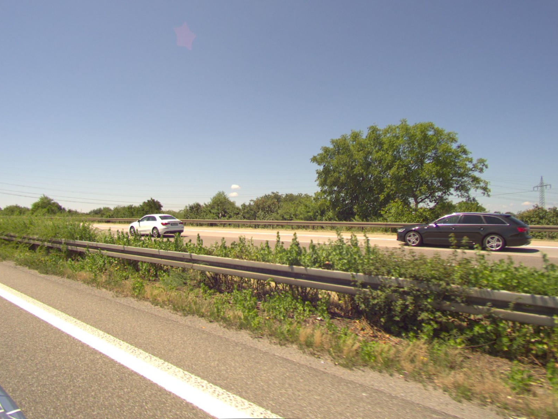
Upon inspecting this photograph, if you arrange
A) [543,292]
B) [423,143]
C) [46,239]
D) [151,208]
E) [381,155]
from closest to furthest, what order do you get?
[543,292] → [46,239] → [423,143] → [381,155] → [151,208]

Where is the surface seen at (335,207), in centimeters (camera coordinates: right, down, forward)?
(469, -12, 2923)

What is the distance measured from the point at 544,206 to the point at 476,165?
451cm

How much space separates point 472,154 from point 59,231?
80.0 ft

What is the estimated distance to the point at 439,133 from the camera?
80.7ft

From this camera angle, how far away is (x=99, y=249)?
9.05 meters

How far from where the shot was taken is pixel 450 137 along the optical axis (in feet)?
79.8

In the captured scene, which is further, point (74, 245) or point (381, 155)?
point (381, 155)

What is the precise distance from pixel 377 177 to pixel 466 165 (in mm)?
5782

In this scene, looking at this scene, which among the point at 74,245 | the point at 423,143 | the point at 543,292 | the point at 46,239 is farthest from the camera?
the point at 423,143

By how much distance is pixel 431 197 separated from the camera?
24.8m

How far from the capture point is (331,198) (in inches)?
1160

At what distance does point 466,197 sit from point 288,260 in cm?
2072

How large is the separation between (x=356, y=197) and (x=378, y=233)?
5350 mm

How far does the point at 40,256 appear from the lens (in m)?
11.0

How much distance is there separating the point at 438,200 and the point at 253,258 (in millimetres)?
18126

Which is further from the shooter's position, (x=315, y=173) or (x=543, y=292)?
(x=315, y=173)

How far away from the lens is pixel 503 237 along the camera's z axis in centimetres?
1330

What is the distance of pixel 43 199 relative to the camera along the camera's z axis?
75381 mm

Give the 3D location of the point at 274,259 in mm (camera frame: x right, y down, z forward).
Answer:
(-151, 1609, 11418)

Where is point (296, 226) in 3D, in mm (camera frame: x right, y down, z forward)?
(1376, 1288, 27425)

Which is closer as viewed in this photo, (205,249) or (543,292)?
(543,292)

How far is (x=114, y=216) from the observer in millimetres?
51254
